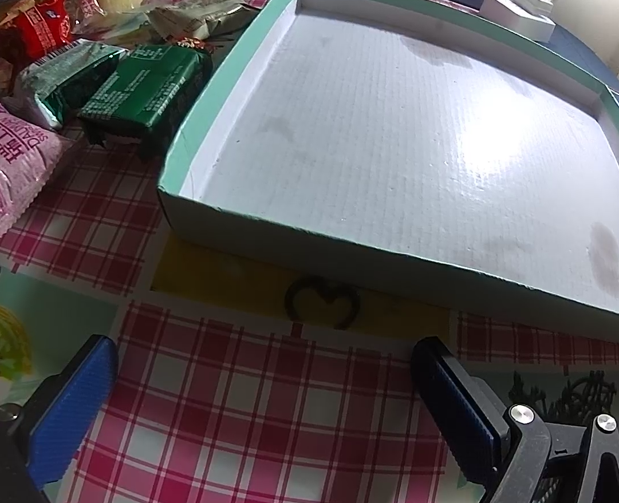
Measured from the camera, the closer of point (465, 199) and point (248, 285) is point (248, 285).
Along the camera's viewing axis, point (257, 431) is 4 inches out.
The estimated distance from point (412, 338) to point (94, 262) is 5 inches.
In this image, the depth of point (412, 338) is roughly 5 inches.
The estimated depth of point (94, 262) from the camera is 5 inches.
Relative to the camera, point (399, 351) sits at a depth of 5 inches.
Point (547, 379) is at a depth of 5 inches.
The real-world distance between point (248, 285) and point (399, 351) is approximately 2 inches.
